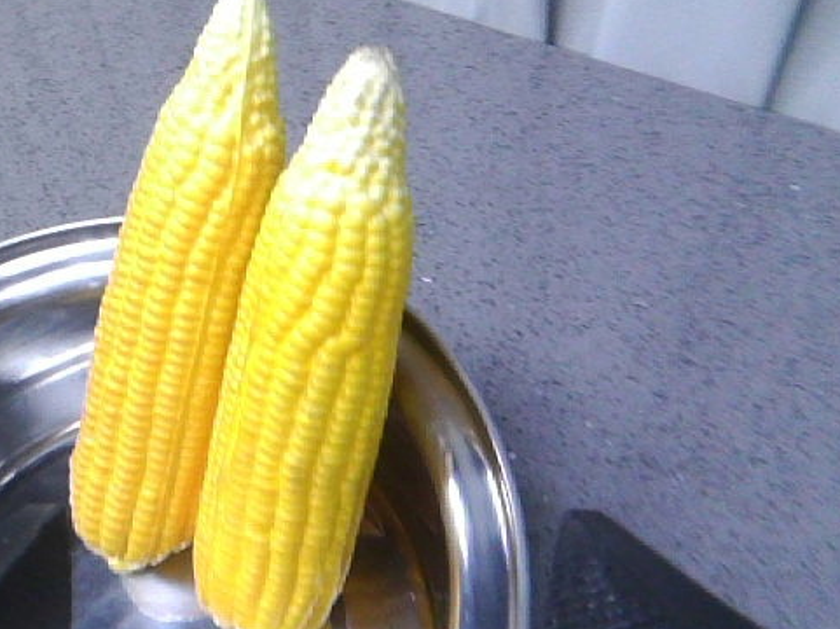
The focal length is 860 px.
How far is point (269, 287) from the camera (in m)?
0.224
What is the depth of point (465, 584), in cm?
22.2
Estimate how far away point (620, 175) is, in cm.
47.9
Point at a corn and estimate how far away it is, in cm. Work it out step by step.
Position in the image: (215, 156)
Edge pixels: (116, 261), (239, 291)
Size in the image = √((239 − 116)² + (291 − 261)²) = 127 px
Real size ≈ 3.7 cm
Depth = focal length × real size / size in the image = 860 × 3.7 / 127 = 25.1 cm
